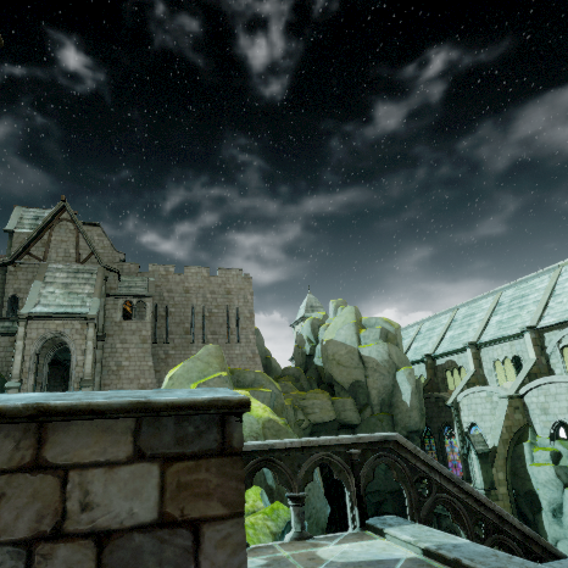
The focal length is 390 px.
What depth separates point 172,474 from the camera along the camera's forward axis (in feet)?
6.47

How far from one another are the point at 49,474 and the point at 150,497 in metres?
0.51

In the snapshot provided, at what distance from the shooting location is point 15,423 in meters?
1.82

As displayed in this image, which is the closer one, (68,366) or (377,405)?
(377,405)

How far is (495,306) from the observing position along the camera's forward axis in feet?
129

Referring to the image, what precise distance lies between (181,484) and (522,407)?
3261 cm

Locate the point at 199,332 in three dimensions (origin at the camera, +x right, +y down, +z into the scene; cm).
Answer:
(-776, 448, 3452)

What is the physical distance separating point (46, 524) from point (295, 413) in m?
32.5

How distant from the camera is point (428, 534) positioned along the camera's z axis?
4.60m

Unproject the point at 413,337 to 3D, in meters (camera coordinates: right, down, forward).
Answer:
(16.03, 6.88, 49.62)

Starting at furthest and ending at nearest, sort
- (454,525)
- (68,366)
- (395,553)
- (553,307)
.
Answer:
(68,366)
(553,307)
(454,525)
(395,553)

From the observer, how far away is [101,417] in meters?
1.94

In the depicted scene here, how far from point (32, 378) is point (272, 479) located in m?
19.2

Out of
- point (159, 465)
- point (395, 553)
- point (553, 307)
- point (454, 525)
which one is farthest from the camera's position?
point (553, 307)

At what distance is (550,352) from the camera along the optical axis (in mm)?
30558

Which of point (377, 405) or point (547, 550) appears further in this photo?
point (377, 405)

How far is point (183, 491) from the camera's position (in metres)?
1.96

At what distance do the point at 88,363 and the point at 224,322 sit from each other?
13.2m

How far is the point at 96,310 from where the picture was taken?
1052 inches

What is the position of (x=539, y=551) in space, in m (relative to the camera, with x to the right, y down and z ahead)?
(3.91, 4.15, 6.01)

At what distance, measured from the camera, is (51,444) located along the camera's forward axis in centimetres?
185

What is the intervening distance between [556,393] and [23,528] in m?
31.8

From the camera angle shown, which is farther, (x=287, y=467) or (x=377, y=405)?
(x=377, y=405)
